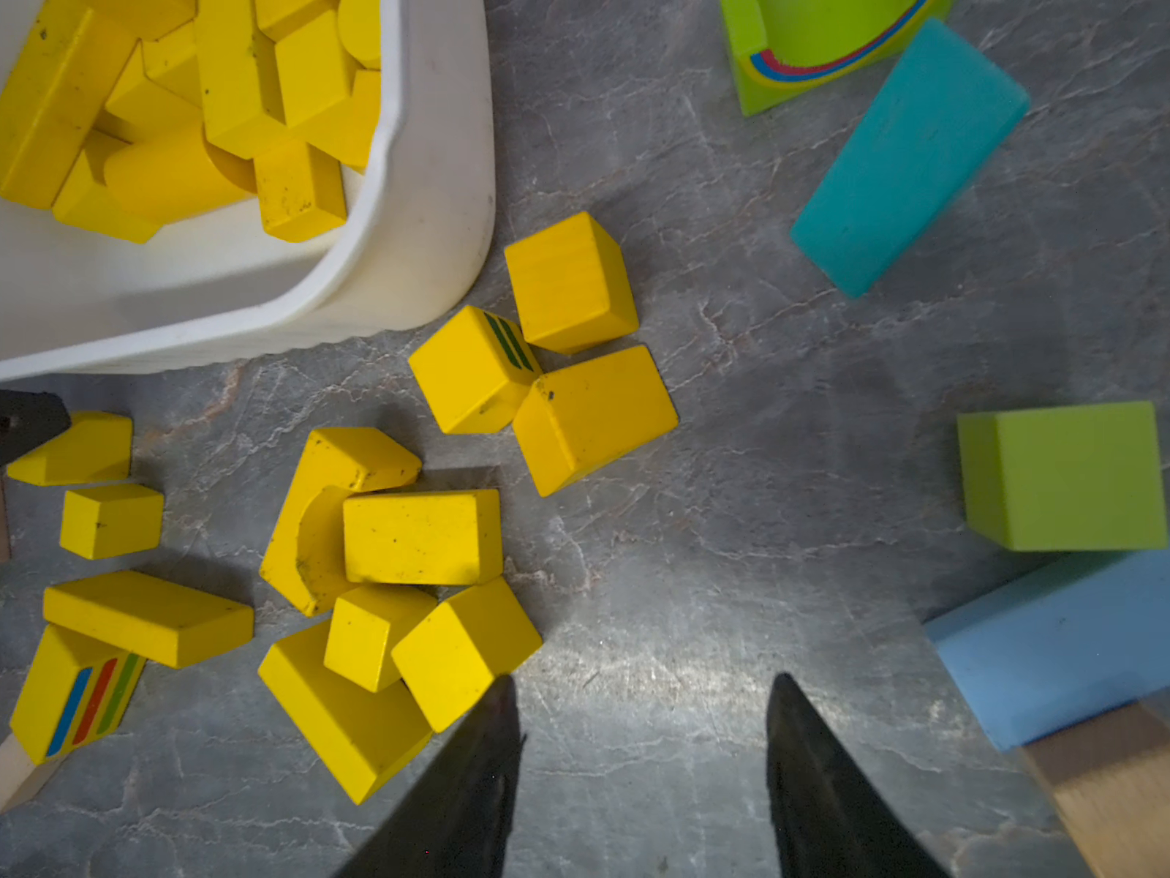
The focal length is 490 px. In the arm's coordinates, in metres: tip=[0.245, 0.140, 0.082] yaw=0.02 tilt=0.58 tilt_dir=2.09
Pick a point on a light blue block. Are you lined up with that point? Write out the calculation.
Light blue block: pixel (1087, 639)
Where the gripper would land: (704, 599)
Error right in the picture ≈ 0.098 m
Error up in the picture ≈ 0.004 m
Picture right, in the arm's axes = (cos(yaw), sin(yaw)) = (cos(0.02), sin(0.02)) = (1.000, 0.020)
Picture up, in the arm's axes = (-sin(yaw), cos(yaw)) = (-0.020, 1.000)
Move = error right · picture right + error up · picture up = 0.098 · (1.000, 0.020) + 0.004 · (-0.020, 1.000) = (0.098, 0.006) m
Target = tip + move = (0.245, 0.140) + (0.098, 0.006) = (0.343, 0.146) m
Distance to move = √(0.098² + 0.006²) = 0.098 m
Lined up (within 0.02 m)? 0.098 ≥ 0.02, so no
